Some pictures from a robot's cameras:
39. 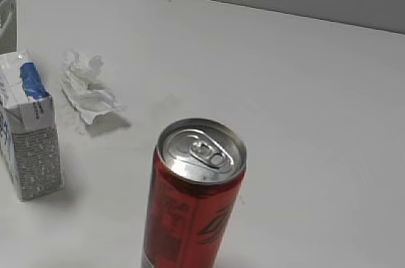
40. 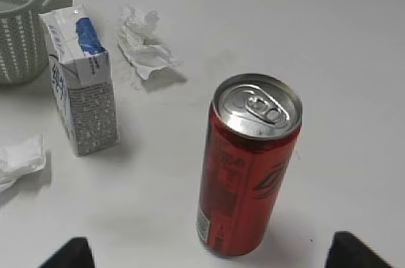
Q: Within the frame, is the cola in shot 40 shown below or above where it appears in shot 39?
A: above
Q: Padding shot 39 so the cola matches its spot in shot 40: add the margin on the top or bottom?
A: bottom
